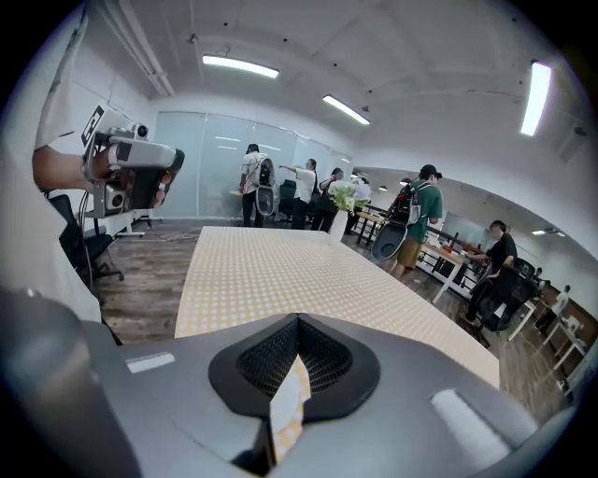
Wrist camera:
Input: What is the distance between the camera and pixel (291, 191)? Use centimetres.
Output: Approximately 327.0 cm.
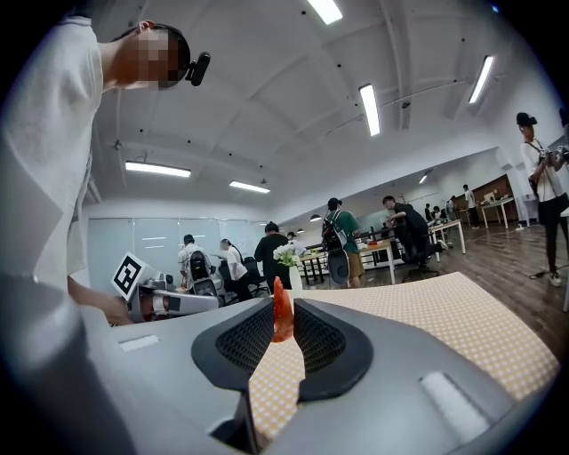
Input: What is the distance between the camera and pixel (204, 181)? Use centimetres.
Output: Approximately 347.3 cm.
